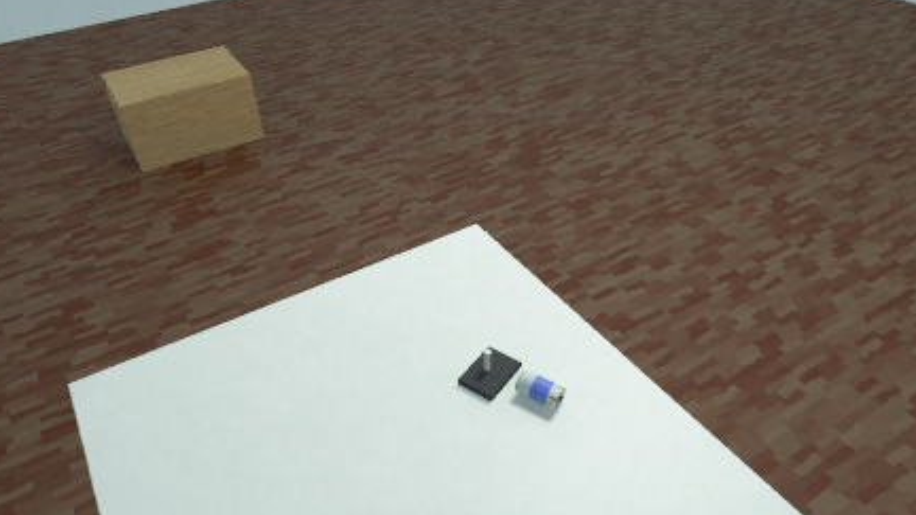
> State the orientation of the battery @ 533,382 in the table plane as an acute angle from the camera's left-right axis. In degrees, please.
34
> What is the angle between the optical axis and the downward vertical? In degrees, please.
51
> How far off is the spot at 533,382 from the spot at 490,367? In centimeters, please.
7.3
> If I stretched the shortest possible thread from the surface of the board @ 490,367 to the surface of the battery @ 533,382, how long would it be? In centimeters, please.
1.9
